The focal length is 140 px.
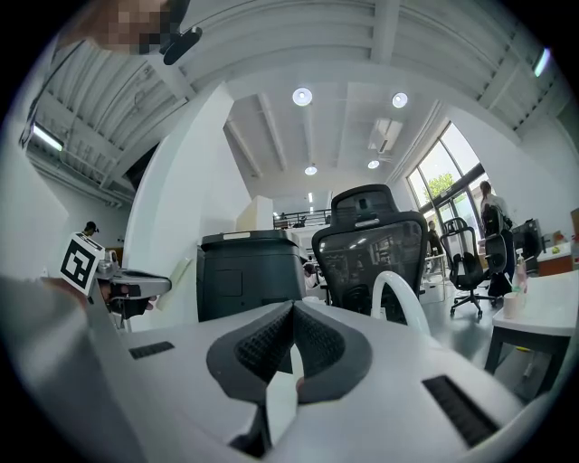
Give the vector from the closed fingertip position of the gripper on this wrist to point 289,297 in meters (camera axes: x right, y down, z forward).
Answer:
(-0.003, 0.235, 0.476)

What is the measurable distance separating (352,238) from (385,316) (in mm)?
389

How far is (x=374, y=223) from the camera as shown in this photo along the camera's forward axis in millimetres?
498

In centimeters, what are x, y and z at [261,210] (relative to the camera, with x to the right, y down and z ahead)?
(-43.5, -32.8, 191.7)

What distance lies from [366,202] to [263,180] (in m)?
6.79

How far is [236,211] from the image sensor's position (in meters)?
2.88

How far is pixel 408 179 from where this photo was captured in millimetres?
4959

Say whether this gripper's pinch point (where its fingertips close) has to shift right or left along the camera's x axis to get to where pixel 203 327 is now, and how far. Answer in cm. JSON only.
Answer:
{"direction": "left", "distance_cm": 4.0}

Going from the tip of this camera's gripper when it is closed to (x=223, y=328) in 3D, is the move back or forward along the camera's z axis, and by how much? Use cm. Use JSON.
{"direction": "back", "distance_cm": 4.8}

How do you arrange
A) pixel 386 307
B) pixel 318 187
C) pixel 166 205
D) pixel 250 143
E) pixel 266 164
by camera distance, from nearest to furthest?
pixel 166 205 → pixel 386 307 → pixel 250 143 → pixel 266 164 → pixel 318 187

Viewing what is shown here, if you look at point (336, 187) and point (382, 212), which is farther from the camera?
point (336, 187)

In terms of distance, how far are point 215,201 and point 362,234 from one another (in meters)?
2.42

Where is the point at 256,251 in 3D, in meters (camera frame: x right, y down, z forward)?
(-0.167, 0.087, 0.622)

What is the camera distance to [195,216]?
60.8cm

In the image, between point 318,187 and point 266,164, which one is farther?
point 318,187

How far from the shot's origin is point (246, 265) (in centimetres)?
60.9

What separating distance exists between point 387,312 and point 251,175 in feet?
23.76

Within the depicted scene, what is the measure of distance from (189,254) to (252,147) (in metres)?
6.05

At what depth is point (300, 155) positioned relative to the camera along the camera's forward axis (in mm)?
5511

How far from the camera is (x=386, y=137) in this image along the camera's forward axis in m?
3.69

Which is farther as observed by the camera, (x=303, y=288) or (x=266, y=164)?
(x=266, y=164)

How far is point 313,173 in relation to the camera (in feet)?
20.22

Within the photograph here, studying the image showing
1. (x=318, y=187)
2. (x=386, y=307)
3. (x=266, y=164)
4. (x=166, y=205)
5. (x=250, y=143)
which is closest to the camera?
(x=166, y=205)

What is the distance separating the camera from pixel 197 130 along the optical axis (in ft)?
1.90

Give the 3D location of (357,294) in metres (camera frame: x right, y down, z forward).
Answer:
(0.310, 0.290, 0.581)

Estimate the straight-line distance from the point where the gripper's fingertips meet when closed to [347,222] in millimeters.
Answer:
526

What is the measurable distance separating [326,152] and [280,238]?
6.06 m
